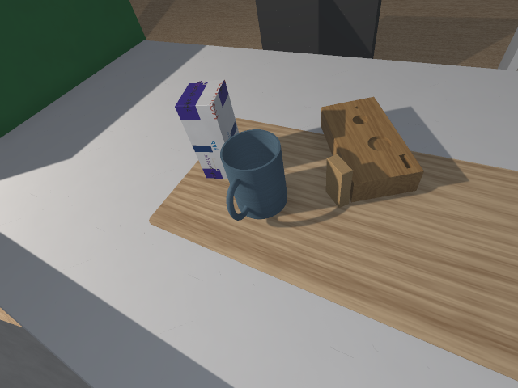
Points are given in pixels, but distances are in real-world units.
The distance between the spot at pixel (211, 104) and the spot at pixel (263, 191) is 14.5 cm.
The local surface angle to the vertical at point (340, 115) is 90°.
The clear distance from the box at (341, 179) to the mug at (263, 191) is 6.4 cm.
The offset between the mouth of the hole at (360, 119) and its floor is 1.2 cm.
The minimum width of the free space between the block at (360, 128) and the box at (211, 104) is 16.2 cm.
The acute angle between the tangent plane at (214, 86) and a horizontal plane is 1°.
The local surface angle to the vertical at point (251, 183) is 0°.
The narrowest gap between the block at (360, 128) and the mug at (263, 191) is 9.7 cm.
